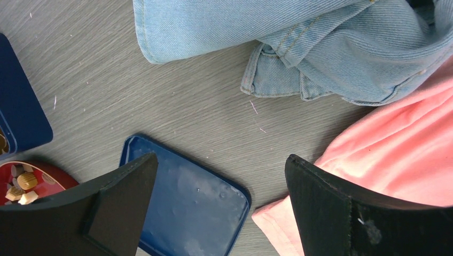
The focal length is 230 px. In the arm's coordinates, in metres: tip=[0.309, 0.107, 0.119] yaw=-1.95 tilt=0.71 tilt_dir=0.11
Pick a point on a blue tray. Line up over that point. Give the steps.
Blue tray: at (198, 207)
Going straight down, the gripper lands at: (258, 123)
Gap right in the image ≈ -0.076 m
Gap up in the image ≈ -0.121 m
Image right, in the arm's axes = (cos(yaw), sin(yaw)) = (cos(-1.95), sin(-1.95)) = (-0.370, -0.929)
Image up, in the arm's axes = (-sin(yaw), cos(yaw)) = (0.929, -0.370)
Move = gap right × image right + gap up × image up = -0.076 × (-0.370, -0.929) + (-0.121) × (0.929, -0.370) = (-0.084, 0.115) m
Target = tip + move = (0.309, 0.107) + (-0.084, 0.115) = (0.225, 0.222) m
Length of the move = √((-0.084)² + 0.115²) = 0.142 m
Lined up before moving (within 0.02 m)? 0.142 ≥ 0.02, so no
